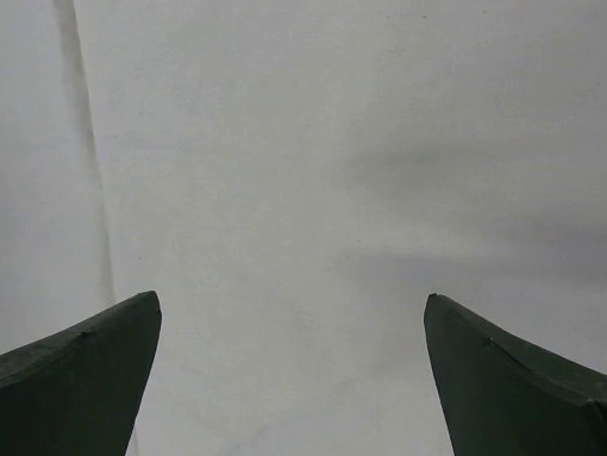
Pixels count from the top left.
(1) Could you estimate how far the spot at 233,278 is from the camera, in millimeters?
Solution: 256 mm.
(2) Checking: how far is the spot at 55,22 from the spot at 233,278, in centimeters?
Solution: 17.6 cm.
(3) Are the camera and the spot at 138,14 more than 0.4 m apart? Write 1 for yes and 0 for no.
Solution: 0
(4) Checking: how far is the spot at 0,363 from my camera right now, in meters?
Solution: 0.087 m.
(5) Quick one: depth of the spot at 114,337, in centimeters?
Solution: 11.5 cm.
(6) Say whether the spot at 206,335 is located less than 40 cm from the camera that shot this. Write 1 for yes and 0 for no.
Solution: 1
